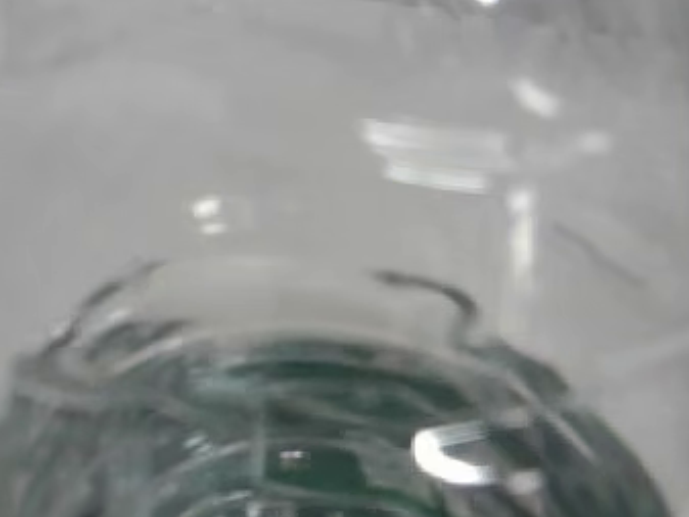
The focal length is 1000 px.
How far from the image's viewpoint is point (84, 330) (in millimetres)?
269

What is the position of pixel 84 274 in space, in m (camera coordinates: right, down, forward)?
(-0.077, 0.005, 0.295)

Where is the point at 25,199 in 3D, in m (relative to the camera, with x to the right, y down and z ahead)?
(-0.107, -0.020, 0.333)

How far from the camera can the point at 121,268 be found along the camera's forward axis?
0.990 feet

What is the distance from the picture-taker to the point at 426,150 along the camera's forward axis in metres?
0.418

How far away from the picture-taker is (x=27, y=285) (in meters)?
0.286

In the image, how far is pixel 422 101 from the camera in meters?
0.465

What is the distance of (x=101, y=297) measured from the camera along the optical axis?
285 mm

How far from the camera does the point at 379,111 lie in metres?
0.449

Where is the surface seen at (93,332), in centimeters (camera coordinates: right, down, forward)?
(-6.8, 2.0, 26.8)

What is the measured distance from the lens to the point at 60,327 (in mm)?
268

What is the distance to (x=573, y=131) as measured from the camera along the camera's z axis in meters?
0.458
